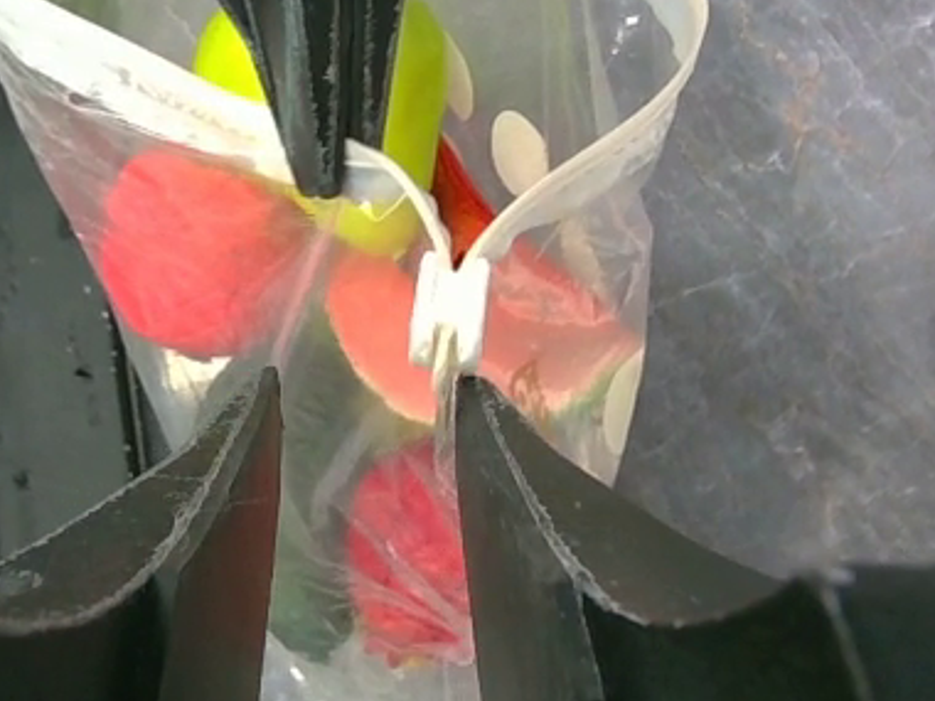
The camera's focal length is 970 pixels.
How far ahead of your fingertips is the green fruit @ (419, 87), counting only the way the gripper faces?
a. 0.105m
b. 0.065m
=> a
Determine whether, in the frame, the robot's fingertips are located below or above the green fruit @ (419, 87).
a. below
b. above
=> a
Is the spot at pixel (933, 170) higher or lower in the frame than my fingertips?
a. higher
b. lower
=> a
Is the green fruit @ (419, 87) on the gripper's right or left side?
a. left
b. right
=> b
